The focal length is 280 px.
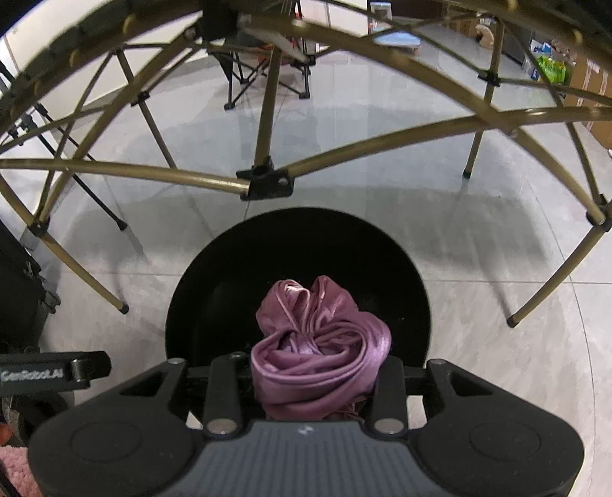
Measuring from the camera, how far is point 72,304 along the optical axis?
589mm

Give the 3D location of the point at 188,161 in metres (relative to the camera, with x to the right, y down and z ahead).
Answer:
(-0.391, -0.381, 0.824)

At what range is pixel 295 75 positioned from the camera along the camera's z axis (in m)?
1.120

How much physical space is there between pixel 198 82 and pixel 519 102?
179.1 cm

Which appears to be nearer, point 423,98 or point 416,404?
point 416,404

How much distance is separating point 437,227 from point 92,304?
86.3 cm

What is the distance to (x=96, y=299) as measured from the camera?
0.586 meters

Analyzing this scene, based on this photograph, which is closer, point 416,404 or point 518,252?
point 416,404

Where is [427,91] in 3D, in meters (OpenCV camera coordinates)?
(0.517, -0.799, 0.958)

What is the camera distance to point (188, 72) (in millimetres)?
1473

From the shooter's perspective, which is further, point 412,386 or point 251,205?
point 251,205

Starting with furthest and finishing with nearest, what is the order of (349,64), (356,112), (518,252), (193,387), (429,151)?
(349,64), (356,112), (429,151), (518,252), (193,387)

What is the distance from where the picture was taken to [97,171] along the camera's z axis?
20.9 centimetres

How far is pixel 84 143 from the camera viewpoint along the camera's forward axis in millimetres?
191

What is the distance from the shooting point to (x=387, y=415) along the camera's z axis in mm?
62

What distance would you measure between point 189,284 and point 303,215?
0.128 meters

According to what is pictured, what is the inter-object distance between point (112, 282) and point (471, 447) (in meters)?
0.777

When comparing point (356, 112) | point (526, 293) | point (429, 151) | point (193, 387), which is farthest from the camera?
point (356, 112)

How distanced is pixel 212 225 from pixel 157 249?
155 mm

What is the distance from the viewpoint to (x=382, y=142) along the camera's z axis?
20.1cm

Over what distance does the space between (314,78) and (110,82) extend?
1.647m

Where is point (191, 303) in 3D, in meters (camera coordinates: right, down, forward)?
(-0.109, 0.025, 0.254)

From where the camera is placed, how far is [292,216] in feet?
0.907
